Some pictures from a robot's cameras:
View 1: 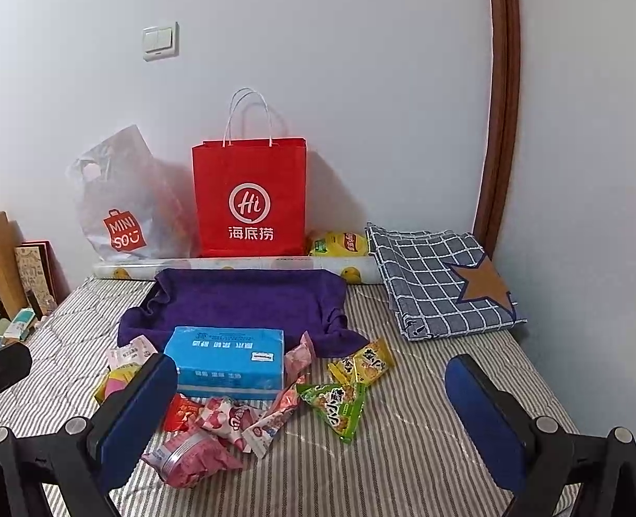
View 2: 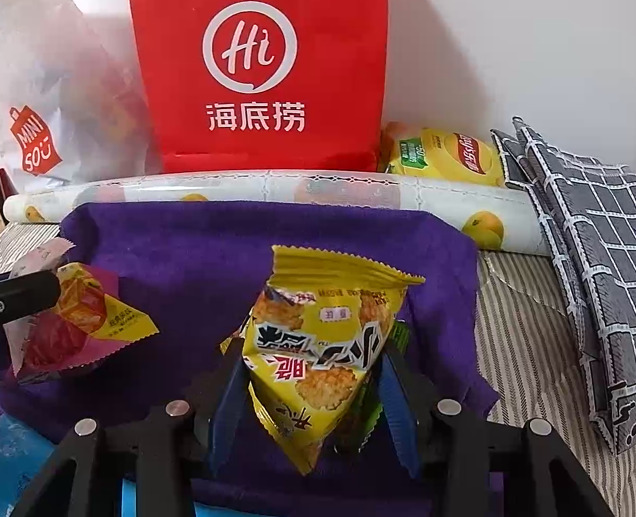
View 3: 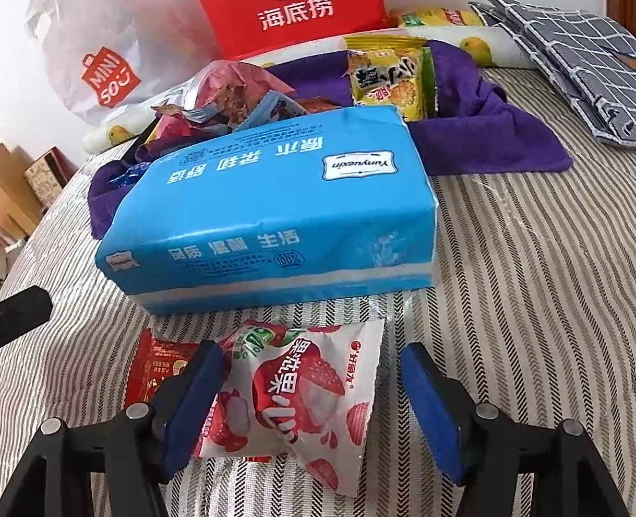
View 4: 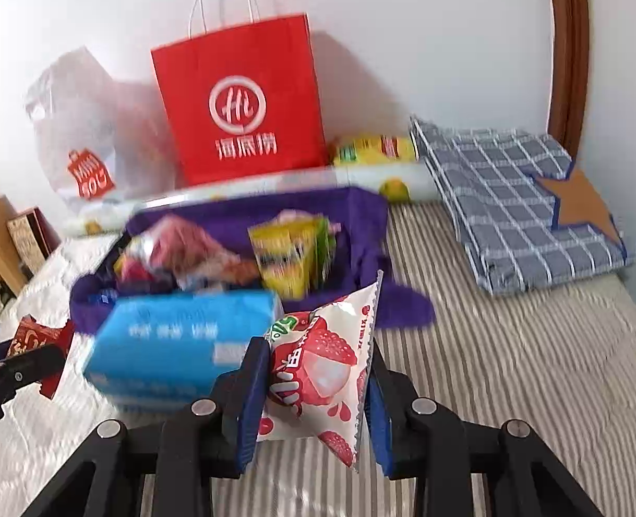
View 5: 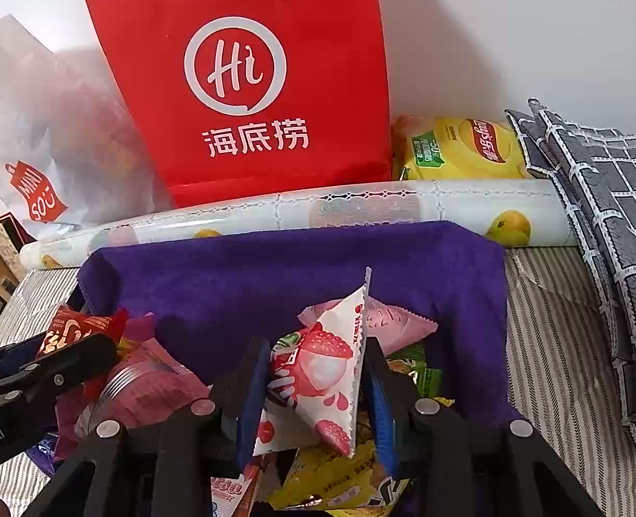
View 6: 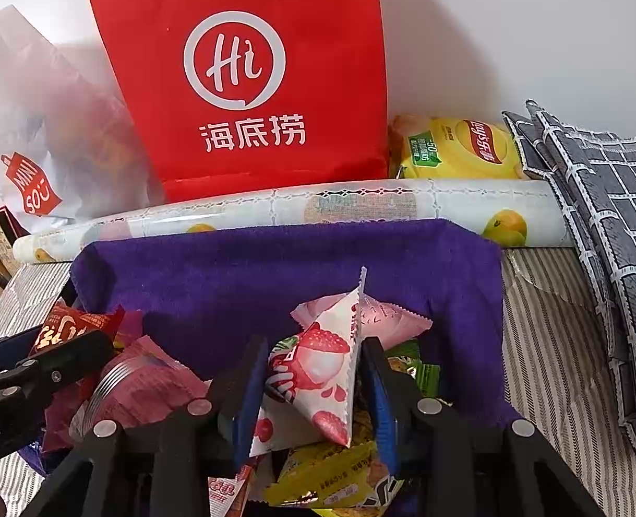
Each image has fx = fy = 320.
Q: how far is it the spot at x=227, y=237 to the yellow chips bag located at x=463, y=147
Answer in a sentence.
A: The segment joining the spot at x=227, y=237 and the yellow chips bag located at x=463, y=147 has a length of 23.9 centimetres.
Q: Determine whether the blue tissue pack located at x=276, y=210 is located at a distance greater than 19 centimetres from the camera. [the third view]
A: No
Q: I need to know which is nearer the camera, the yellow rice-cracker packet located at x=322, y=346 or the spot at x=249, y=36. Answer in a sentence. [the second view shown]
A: Comparing the yellow rice-cracker packet located at x=322, y=346 and the spot at x=249, y=36, the smaller distance from the camera belongs to the yellow rice-cracker packet located at x=322, y=346.
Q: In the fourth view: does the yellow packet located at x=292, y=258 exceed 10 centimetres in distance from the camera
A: Yes
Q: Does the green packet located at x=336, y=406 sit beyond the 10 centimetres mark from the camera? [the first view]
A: Yes
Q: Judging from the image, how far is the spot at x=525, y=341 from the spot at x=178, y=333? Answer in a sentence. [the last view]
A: The spot at x=525, y=341 and the spot at x=178, y=333 are 25.3 centimetres apart.
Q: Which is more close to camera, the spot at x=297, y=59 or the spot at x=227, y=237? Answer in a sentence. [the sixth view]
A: Between the spot at x=227, y=237 and the spot at x=297, y=59, the nearer to the camera turns out to be the spot at x=297, y=59.
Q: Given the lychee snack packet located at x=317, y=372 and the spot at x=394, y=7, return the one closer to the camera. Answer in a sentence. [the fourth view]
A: Between the lychee snack packet located at x=317, y=372 and the spot at x=394, y=7, the lens is nearest to the lychee snack packet located at x=317, y=372.
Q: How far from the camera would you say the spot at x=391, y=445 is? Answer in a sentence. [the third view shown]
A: The distance from the camera to the spot at x=391, y=445 is 10.3 centimetres.
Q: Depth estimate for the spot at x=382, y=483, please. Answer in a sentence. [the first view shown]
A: The spot at x=382, y=483 appears at a camera distance of 27.6 centimetres.
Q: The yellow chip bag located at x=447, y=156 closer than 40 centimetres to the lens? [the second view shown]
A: Yes
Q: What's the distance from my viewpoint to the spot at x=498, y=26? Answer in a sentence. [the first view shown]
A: In camera coordinates, the spot at x=498, y=26 has a depth of 52.7 centimetres.
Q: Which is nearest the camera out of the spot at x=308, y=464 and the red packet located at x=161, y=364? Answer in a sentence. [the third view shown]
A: Checking the spot at x=308, y=464 against the red packet located at x=161, y=364, the one with less depth is the spot at x=308, y=464.
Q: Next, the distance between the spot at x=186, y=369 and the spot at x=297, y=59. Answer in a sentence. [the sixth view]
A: The distance of the spot at x=186, y=369 from the spot at x=297, y=59 is about 21.4 centimetres.
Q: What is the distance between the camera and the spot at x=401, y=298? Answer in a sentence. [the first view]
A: The spot at x=401, y=298 appears at a camera distance of 53.3 centimetres.
